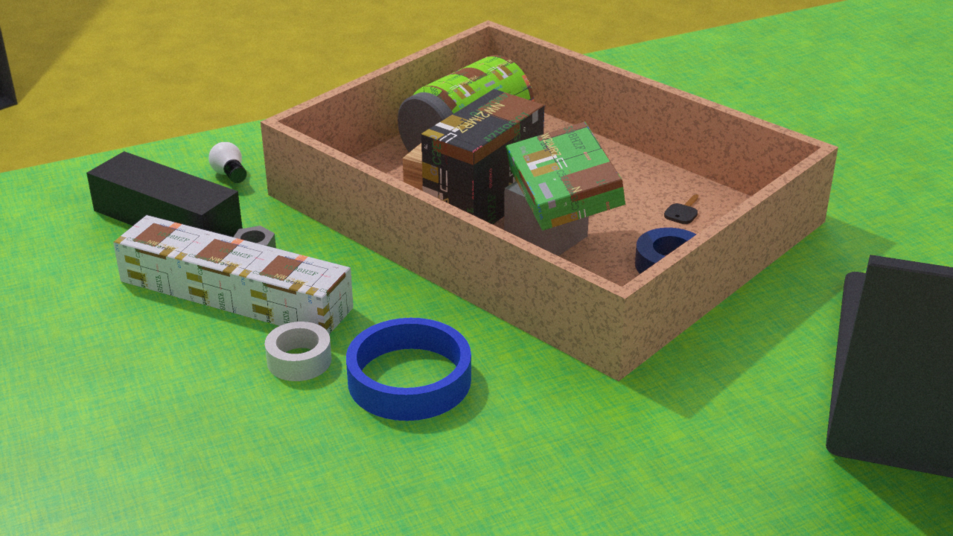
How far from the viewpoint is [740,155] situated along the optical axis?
45.53 inches

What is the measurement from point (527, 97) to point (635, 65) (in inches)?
8.98

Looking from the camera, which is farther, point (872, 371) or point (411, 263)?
point (411, 263)

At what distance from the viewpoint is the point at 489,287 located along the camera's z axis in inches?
39.82

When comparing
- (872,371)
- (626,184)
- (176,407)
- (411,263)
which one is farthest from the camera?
(626,184)

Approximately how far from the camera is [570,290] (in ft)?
3.11

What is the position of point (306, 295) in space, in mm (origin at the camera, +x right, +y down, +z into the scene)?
(-129, 21, 980)

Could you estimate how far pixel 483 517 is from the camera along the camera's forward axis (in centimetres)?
83.8

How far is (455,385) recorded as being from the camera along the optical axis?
3.015 ft

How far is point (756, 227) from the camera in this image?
40.61 inches

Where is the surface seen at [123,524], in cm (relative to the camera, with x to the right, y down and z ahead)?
(-22.8, 16.6, 83.3)

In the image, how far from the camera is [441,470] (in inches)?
34.45

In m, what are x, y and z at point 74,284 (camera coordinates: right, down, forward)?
(-0.330, 0.013, 1.059)

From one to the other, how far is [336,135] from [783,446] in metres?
0.52

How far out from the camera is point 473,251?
3.301ft

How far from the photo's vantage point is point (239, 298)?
3.323 feet

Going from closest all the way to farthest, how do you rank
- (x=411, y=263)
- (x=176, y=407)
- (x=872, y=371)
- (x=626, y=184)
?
(x=872, y=371), (x=176, y=407), (x=411, y=263), (x=626, y=184)

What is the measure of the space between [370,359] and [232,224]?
0.719ft

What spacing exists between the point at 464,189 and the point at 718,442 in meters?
0.32

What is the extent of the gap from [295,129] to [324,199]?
0.270 feet

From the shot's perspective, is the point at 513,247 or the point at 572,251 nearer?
the point at 513,247

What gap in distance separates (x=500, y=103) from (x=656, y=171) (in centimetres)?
17.3

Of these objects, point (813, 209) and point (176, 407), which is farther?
point (813, 209)
